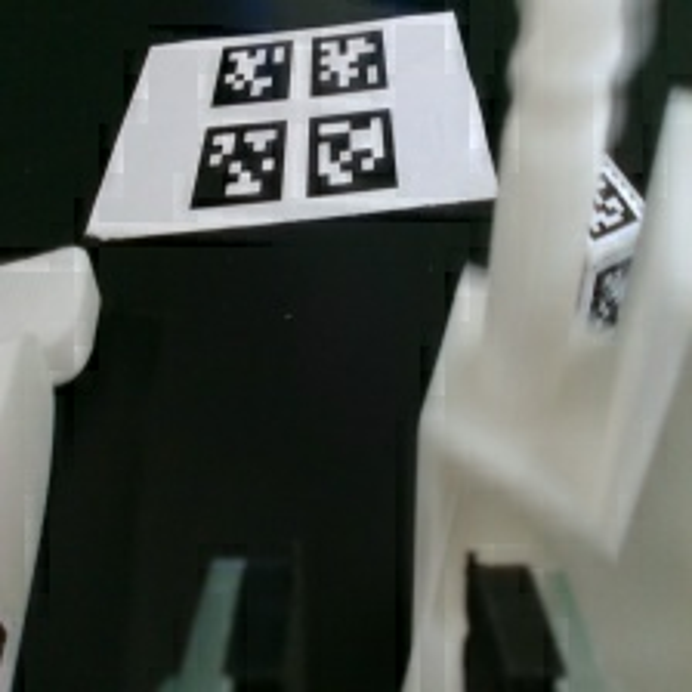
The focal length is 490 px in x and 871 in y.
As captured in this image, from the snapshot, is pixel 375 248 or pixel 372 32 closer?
pixel 375 248

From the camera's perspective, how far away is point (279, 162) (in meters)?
0.273

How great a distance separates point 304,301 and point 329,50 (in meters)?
0.150

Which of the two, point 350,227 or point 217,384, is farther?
point 350,227

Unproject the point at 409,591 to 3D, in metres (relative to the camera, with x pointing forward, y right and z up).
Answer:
(0.156, 0.019, -0.045)

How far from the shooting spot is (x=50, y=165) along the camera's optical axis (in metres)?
0.285

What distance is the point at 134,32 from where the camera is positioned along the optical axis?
0.363 m

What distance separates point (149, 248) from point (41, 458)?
0.084m

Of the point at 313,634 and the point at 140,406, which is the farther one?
the point at 140,406

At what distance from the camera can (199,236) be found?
246 mm

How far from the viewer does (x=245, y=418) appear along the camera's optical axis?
0.192 m

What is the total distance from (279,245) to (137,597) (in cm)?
11.3

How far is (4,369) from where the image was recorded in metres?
0.167

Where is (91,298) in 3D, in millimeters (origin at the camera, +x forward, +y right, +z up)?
(206, -109, 10)

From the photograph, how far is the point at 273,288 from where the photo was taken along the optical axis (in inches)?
8.89

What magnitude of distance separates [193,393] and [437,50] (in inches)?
8.28

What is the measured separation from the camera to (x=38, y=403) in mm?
180

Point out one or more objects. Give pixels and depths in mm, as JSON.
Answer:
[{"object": "marker board", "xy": [295, 125], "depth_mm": 291}]
